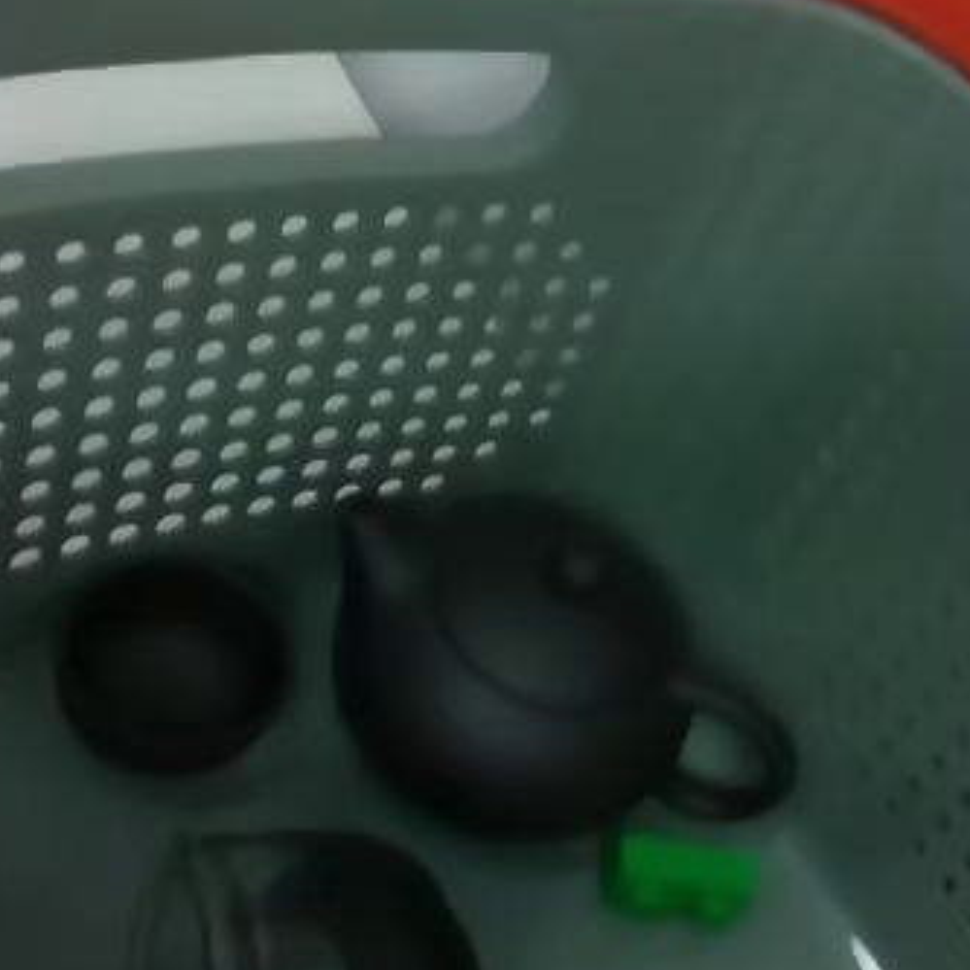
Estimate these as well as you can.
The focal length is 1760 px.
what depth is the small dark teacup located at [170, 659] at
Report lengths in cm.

It's 36.4 cm away.

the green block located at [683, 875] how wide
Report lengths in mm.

Looks like 17 mm.

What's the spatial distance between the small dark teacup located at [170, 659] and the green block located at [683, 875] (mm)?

Somewhere around 120 mm.

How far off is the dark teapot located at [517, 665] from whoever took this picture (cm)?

Looks like 35.7 cm.

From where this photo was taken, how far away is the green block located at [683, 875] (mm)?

Depth: 388 mm.

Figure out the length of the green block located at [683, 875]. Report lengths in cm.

Somewhere around 3.5 cm.

